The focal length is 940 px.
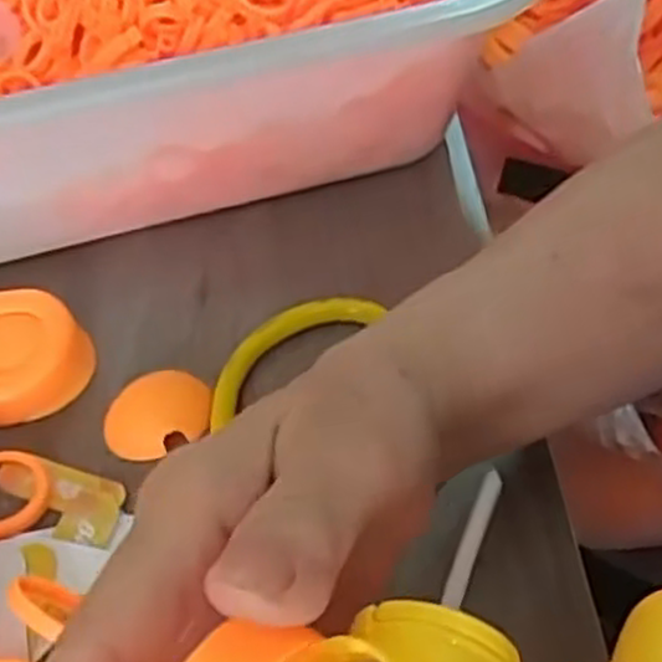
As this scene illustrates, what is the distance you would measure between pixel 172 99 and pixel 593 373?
17.7cm

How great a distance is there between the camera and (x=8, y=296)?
37.7 cm

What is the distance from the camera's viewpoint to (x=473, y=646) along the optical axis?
163 mm

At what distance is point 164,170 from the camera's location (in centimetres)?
39.6

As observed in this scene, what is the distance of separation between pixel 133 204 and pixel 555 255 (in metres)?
0.203

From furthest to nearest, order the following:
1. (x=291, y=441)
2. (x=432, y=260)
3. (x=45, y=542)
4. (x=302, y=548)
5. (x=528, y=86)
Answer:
(x=528, y=86) > (x=432, y=260) > (x=45, y=542) > (x=291, y=441) > (x=302, y=548)

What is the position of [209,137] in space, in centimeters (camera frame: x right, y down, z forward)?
(-4.8, -7.4, 38.3)

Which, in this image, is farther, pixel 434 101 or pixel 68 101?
pixel 434 101

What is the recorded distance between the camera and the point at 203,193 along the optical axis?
16.32 inches

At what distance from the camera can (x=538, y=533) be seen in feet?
1.032

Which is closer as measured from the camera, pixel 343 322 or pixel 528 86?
pixel 343 322

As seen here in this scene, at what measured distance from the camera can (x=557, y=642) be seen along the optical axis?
0.296 m

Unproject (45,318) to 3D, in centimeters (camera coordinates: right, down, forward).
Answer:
(-11.2, -0.4, 37.1)

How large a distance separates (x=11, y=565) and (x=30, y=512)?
0.071 ft

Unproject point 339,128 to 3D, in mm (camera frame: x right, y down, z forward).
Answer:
(4, -82, 404)

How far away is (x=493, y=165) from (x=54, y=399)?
0.461 meters

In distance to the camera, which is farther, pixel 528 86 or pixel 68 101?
pixel 528 86

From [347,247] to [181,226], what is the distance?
0.073 meters

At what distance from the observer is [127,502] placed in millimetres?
323

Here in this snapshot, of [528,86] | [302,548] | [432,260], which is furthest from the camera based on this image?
[528,86]

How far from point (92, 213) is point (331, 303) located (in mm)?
112

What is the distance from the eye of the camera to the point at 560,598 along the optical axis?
30.4 cm

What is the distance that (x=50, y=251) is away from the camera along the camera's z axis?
41.7 centimetres
